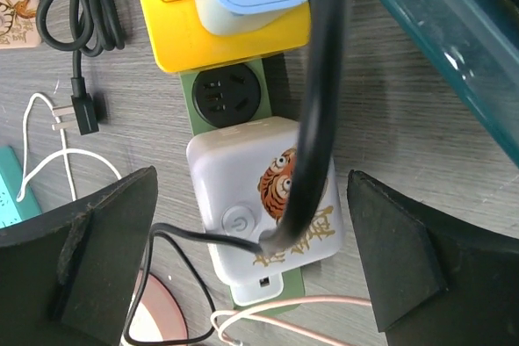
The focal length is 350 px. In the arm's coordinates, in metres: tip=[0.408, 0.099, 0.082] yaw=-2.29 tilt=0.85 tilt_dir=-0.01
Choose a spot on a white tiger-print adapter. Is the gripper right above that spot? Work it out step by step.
White tiger-print adapter: at (237, 188)
Where the gripper would land: (249, 176)
Error right in the image ≈ 0.006 m (measured in the arm's xy plane; from this camera angle, the point appears left of the landing spot)
Error up in the image ≈ 0.001 m
Image right, in the arm's axes = (cos(yaw), sin(yaw)) = (cos(-2.29), sin(-2.29)) = (-0.659, -0.752)
Image up, in the arm's axes = (-sin(yaw), cos(yaw)) = (0.752, -0.659)
Move = error right × image right + error up × image up = 0.006 × (-0.659, -0.752) + 0.001 × (0.752, -0.659) = (-0.003, -0.005) m
Goal = tip + move = (0.408, 0.099) + (-0.003, -0.005) = (0.405, 0.094) m
Length of the move = √((-0.003)² + (-0.005)²) = 0.006 m
Lined up (within 0.02 m)? 0.006 < 0.02, so yes
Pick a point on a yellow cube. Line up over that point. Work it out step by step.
Yellow cube: at (237, 43)
Where the gripper would land: (249, 176)
Error right in the image ≈ -0.001 m
Error up in the image ≈ 0.056 m
Image right, in the arm's axes = (cos(yaw), sin(yaw)) = (cos(-2.29), sin(-2.29)) = (-0.659, -0.752)
Image up, in the arm's axes = (-sin(yaw), cos(yaw)) = (0.752, -0.659)
Move = error right × image right + error up × image up = -0.001 × (-0.659, -0.752) + 0.056 × (0.752, -0.659) = (0.043, -0.036) m
Goal = tip + move = (0.408, 0.099) + (0.043, -0.036) = (0.451, 0.063) m
Length of the move = √(0.043² + (-0.036)²) = 0.056 m
Lined up to begin with (within 0.02 m)? 0.056 ≥ 0.02, so no
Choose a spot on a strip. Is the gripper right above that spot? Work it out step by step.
Strip: at (228, 91)
Where the gripper would land: (249, 176)
Error right in the image ≈ -0.028 m
Error up in the image ≈ 0.032 m
Image right, in the arm's axes = (cos(yaw), sin(yaw)) = (cos(-2.29), sin(-2.29)) = (-0.659, -0.752)
Image up, in the arm's axes = (-sin(yaw), cos(yaw)) = (0.752, -0.659)
Move = error right × image right + error up × image up = -0.028 × (-0.659, -0.752) + 0.032 × (0.752, -0.659) = (0.043, 0.000) m
Goal = tip + move = (0.408, 0.099) + (0.043, 0.000) = (0.451, 0.099) m
Length of the move = √(0.043² + 0.000²) = 0.043 m
Lined up (within 0.02 m)? 0.043 ≥ 0.02, so no
